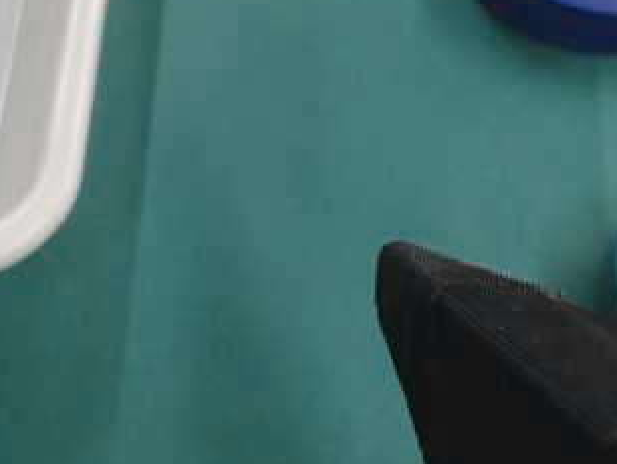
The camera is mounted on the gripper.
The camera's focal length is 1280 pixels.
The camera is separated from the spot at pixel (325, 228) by 33.9 centimetres.
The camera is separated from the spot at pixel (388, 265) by 16.2 centimetres.
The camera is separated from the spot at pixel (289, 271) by 33.1 centimetres.
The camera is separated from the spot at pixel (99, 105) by 34.9 centimetres.
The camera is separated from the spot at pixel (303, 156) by 35.0 centimetres.
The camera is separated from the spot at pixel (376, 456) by 30.8 centimetres.
